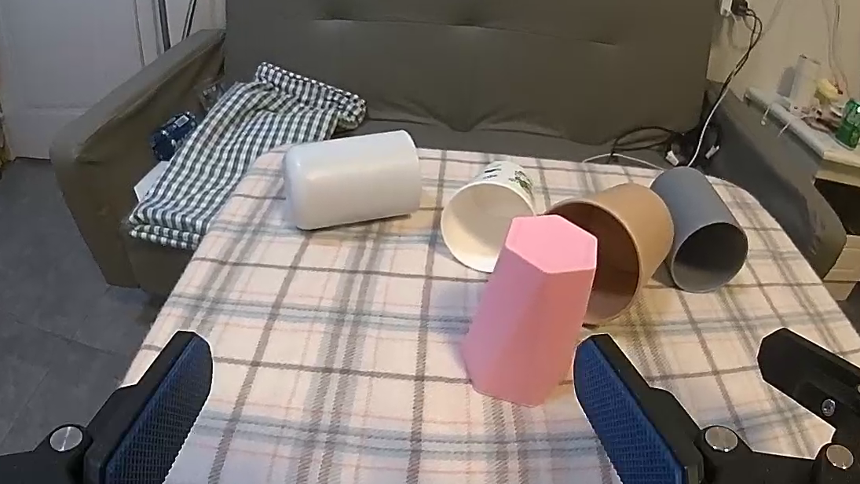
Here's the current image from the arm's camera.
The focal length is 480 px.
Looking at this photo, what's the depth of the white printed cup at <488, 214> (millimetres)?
Depth: 344 millimetres.
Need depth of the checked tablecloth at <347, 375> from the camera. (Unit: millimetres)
273 millimetres.
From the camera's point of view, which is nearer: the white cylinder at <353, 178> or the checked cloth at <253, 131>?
The white cylinder is nearer the lens.
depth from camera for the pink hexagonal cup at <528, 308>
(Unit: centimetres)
That's 22.7 centimetres.
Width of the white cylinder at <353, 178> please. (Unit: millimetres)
About 69 millimetres across.
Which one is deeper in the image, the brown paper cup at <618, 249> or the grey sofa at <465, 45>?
The grey sofa is the farther one.
